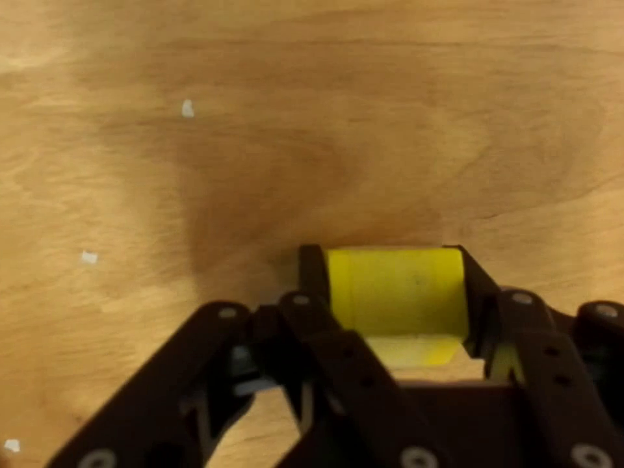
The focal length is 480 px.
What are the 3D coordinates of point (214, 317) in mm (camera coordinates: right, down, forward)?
(-23, 20, 113)

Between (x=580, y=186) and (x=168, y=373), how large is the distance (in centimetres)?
15.6

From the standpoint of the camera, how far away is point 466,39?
0.504ft

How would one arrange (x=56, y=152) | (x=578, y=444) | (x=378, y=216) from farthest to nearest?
(x=378, y=216), (x=56, y=152), (x=578, y=444)

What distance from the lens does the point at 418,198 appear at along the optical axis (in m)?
0.168

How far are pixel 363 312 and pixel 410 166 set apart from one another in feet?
0.179

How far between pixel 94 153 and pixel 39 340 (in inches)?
2.74

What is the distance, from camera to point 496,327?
4.91 inches

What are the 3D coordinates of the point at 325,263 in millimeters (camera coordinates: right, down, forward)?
(4, 9, 150)

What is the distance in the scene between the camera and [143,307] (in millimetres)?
166

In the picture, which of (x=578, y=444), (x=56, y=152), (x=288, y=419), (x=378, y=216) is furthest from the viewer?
(x=288, y=419)

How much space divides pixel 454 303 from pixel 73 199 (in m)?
0.123

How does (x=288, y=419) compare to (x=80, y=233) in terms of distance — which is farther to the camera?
(x=288, y=419)

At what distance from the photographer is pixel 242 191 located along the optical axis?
0.519ft

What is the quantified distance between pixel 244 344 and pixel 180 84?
8.3cm

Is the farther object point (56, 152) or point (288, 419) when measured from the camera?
point (288, 419)

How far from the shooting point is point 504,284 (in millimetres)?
183

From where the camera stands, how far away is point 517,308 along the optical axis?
123 millimetres

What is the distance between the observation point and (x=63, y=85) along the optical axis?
0.141m

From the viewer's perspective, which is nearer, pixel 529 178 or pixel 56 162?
pixel 56 162

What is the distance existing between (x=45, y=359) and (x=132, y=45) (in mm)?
111

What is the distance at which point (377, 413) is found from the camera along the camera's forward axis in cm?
7.7

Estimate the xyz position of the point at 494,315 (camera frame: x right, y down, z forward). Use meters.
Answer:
(0.049, 0.022, 0.130)
